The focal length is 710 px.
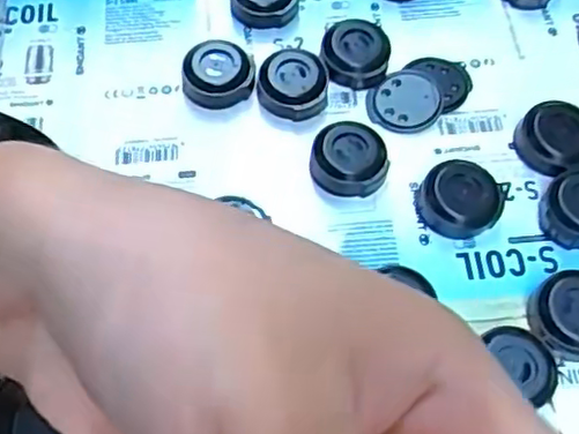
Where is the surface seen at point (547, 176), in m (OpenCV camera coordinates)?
(0.102, -0.016, 0.288)

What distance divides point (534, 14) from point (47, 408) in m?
0.287

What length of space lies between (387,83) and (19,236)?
0.689 ft

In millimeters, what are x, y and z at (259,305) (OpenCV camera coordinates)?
(-4, 13, 105)

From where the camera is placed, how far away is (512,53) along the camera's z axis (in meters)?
0.323

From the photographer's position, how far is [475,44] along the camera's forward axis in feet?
1.052

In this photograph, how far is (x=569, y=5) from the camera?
0.332 metres

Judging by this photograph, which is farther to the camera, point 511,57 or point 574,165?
point 511,57

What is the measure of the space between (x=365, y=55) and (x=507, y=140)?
69mm

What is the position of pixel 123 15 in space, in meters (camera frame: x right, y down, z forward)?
(-0.078, -0.094, 0.328)

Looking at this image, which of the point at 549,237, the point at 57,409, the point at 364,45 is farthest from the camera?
the point at 364,45

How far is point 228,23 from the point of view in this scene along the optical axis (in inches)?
12.84

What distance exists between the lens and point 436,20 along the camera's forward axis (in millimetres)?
329

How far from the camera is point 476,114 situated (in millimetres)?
304

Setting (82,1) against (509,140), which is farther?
(82,1)

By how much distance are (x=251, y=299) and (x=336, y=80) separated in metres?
0.219

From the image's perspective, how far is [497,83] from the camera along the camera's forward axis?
12.37 inches

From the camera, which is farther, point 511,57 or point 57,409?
point 511,57

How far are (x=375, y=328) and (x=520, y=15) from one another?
26.1 centimetres

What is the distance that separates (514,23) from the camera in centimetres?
33.2

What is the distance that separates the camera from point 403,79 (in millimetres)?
308

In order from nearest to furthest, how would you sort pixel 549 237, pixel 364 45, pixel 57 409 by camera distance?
pixel 57 409 → pixel 549 237 → pixel 364 45
